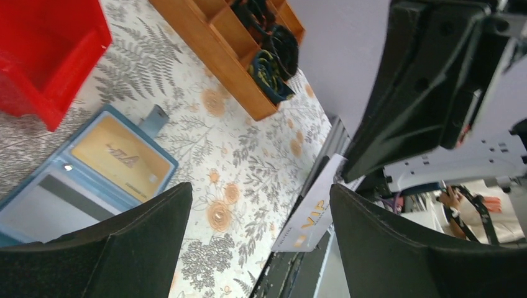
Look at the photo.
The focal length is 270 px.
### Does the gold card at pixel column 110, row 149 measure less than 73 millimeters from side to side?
Yes

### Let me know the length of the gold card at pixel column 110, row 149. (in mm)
86 millimeters

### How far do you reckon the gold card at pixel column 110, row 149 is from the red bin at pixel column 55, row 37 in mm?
123 millimeters

